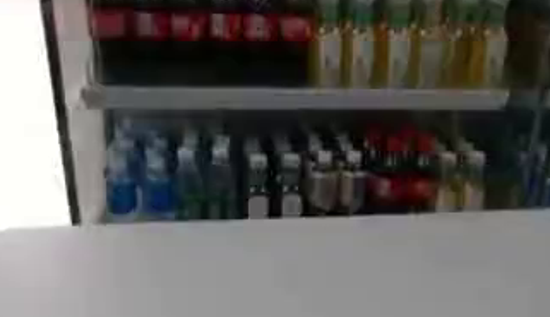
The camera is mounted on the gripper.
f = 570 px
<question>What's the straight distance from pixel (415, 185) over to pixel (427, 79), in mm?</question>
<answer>233 millimetres.</answer>
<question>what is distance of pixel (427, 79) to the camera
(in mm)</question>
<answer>1212 millimetres.</answer>
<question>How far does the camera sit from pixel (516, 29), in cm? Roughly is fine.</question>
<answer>121 centimetres.</answer>
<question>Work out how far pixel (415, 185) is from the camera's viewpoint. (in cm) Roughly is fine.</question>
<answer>126 centimetres.</answer>
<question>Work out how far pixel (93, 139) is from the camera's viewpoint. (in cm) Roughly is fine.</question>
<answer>122 centimetres.</answer>
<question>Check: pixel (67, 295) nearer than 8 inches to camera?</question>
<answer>No.</answer>
